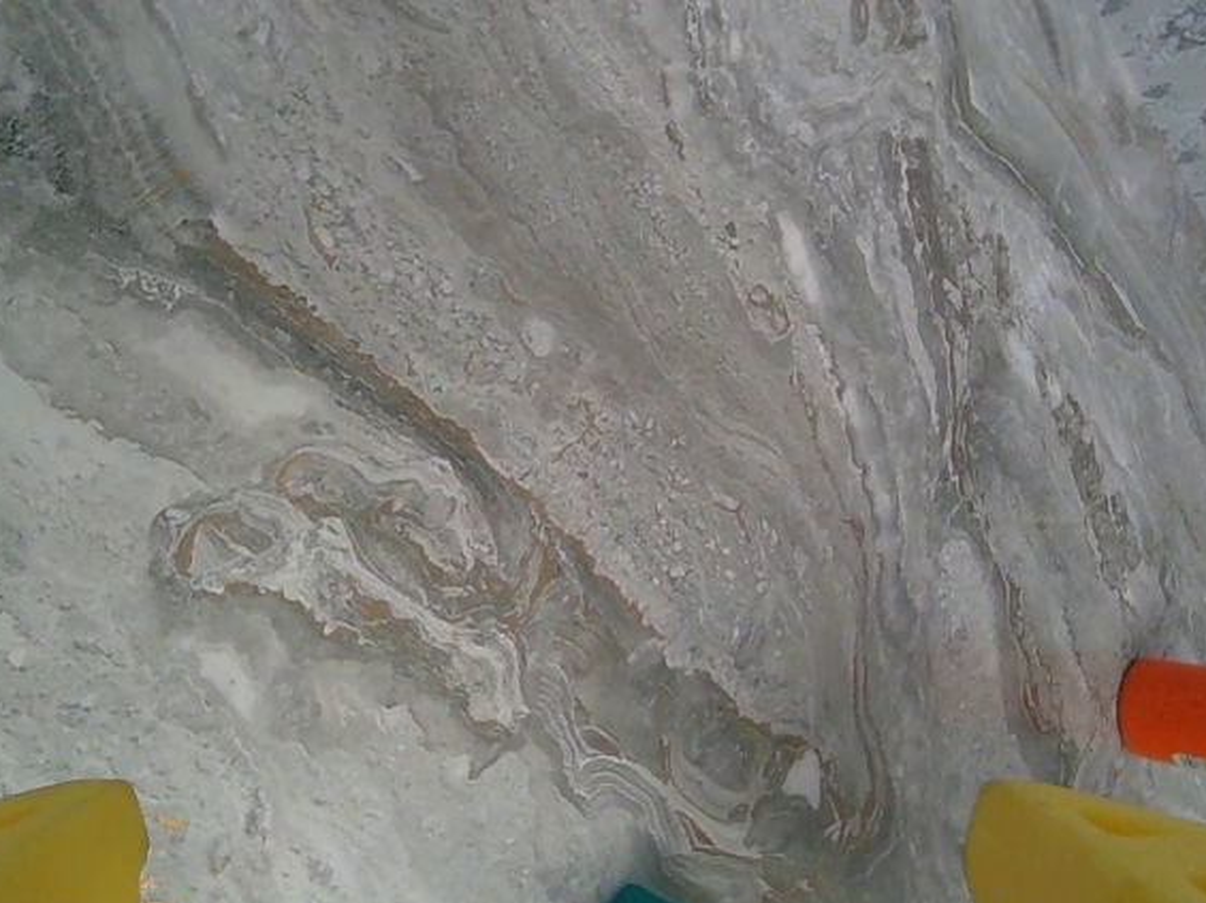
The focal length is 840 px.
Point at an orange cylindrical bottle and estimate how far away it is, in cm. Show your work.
Location: (1164, 694)
Opposite edges: (1165, 660), (1165, 761)
Apparent size = 761 - 660 = 101 px
Physical size ≈ 5.1 cm
Distance from the camera = focal length * physical size / apparent size = 840 * 5.1 / 101 = 42.4 cm
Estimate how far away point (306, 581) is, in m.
0.190
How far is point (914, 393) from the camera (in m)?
0.327
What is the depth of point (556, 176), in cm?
22.9
